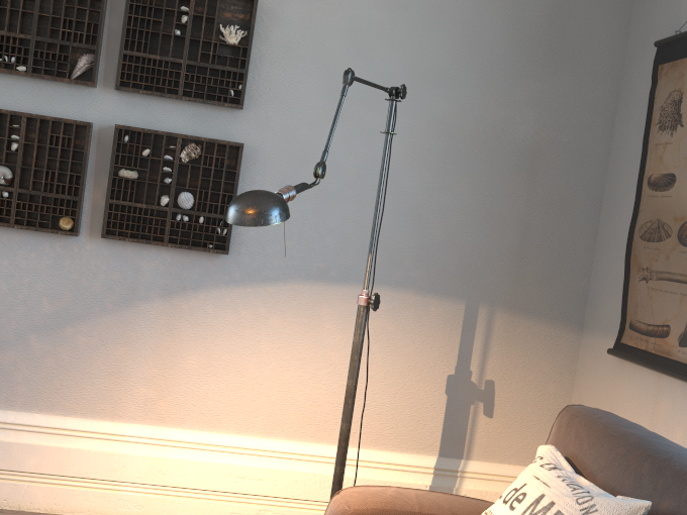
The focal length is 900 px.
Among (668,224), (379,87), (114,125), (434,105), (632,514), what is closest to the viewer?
(632,514)

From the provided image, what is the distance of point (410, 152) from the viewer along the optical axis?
3.44 m

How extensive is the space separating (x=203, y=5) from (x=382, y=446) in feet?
5.91

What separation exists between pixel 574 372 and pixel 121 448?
1788 millimetres

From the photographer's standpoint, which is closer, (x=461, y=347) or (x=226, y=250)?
(x=226, y=250)

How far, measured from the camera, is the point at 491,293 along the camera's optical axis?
11.6 feet

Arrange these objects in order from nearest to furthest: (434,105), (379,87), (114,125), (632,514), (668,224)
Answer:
(632,514) < (379,87) < (668,224) < (114,125) < (434,105)

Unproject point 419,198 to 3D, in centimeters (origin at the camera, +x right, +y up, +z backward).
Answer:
(29, 23, -346)

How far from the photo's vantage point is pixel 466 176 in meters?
3.49

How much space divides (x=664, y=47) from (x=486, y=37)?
64cm

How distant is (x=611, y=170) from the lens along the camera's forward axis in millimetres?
3560

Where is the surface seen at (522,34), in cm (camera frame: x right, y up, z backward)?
(69, 86, -349)

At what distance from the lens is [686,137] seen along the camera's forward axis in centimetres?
299

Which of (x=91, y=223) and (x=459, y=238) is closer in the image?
(x=91, y=223)

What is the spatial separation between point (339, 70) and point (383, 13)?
27 cm

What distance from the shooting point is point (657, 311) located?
3.05m

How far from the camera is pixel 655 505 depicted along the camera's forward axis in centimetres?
185

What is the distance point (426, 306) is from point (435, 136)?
0.65 m

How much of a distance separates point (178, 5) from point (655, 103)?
173cm

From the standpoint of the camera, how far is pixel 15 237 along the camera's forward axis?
320cm

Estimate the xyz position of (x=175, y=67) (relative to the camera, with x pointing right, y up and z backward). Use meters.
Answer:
(-0.62, 0.70, -3.25)

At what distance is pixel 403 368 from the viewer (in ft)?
11.5
